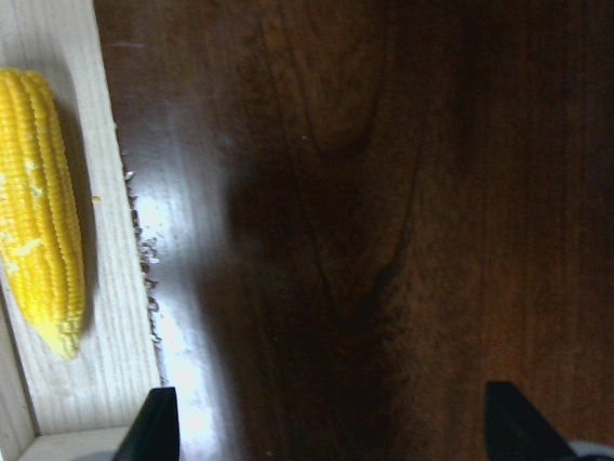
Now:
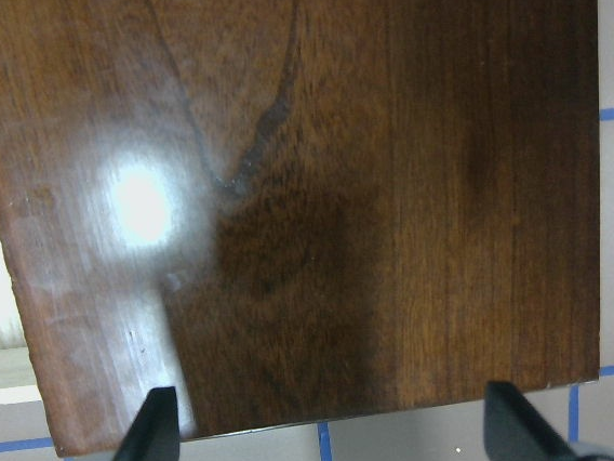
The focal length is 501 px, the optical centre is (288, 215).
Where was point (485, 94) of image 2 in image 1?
[561, 253]
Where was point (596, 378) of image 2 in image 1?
out of view
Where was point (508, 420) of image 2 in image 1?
on the gripper
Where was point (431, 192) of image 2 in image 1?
[514, 328]
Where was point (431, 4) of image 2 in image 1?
[521, 186]
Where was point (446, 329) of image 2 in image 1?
hidden
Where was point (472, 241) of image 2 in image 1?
[546, 366]
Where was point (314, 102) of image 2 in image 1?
[423, 260]
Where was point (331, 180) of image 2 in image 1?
[434, 320]
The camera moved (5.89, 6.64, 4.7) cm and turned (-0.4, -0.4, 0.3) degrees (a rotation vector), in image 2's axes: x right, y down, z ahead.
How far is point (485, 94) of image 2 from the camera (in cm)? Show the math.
Same point in image 1: (561, 253)
Lens distortion: small
With the camera's turn undone = (561, 253) rotated by (0.4, 0.4, -0.3) degrees = (566, 248)
Parallax in y = 248 - 94 = 154 px
Pixels from centre = 248 - 215 = 33 px
Depth = (focal length · move down - pixels from centre · move ahead) / parallax = (501 · 6.64 - 33 · 4.7) / 154 = (3326.64 - 155.1) / 154 = 3171.54 / 154 = 20.6 cm
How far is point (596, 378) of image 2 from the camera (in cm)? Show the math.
Same point in image 1: out of view, so can't triangulate
Depth by eye ≈ 23.7 cm
